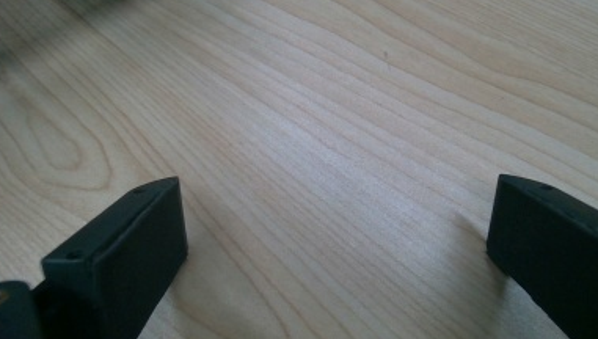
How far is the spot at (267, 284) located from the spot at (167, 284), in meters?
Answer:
0.036 meters
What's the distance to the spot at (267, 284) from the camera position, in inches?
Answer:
4.4 inches
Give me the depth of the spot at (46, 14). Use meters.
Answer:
0.174 meters
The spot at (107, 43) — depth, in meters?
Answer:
0.164 meters
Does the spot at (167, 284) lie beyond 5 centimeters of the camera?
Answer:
yes
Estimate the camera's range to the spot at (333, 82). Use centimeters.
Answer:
14.8 centimeters
